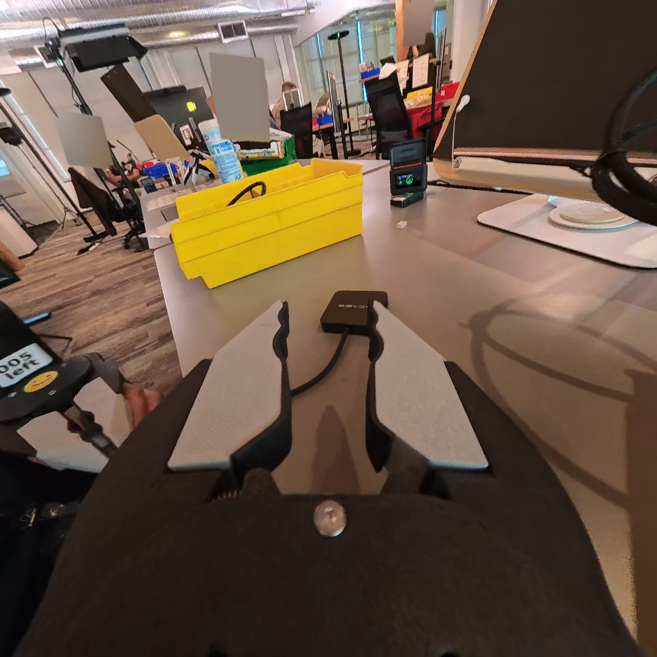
the spot at pixel column 607, row 482 depth from viewpoint: 0.143 metres
farther from viewpoint the yellow bin located at column 270, row 220 vs the monitor located at column 551, row 89: the yellow bin
the grey table located at column 444, row 320/the spot at pixel column 389, row 112 closer to camera: the grey table located at column 444, row 320
farthest of the black switch box located at column 350, row 309 and the spot at pixel column 614, row 390: the black switch box located at column 350, row 309
